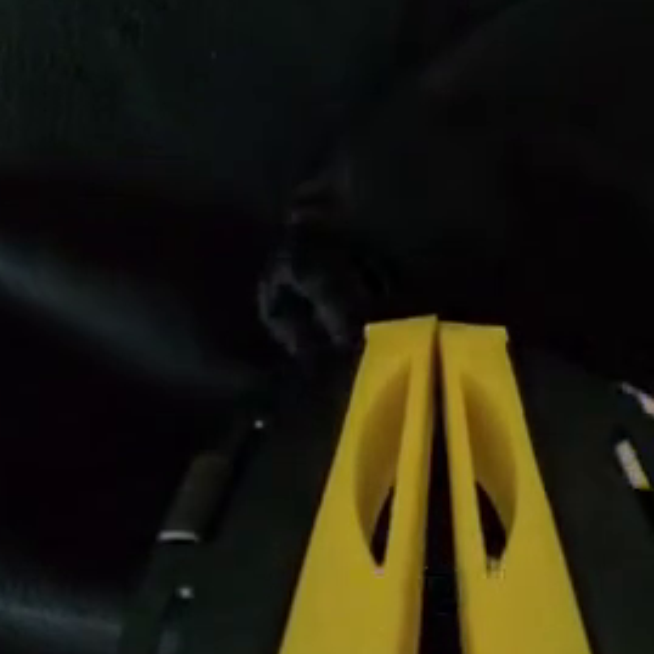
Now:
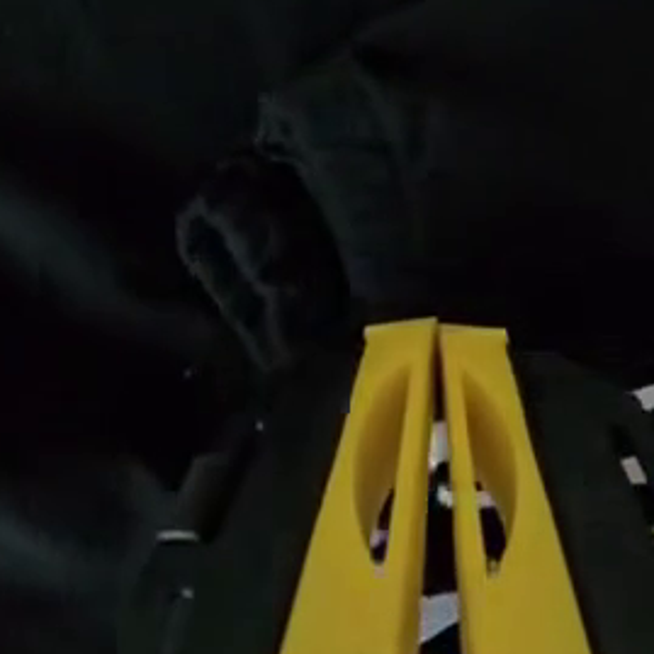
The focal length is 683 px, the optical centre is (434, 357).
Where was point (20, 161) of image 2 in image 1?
[86, 242]
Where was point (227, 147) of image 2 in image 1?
[298, 198]
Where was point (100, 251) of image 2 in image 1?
[185, 328]
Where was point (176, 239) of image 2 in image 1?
[257, 306]
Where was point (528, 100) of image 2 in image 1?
[577, 114]
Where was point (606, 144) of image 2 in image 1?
[650, 150]
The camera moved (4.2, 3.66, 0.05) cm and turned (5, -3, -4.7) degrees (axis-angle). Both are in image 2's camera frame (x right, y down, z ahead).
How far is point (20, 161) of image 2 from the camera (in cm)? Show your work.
Match in image 1: (86, 242)
Lens distortion: too large to triangulate
Depth ≈ 18.6 cm
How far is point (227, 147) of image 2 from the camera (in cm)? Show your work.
Match in image 1: (298, 198)
Lens distortion: too large to triangulate
Depth ≈ 22.3 cm
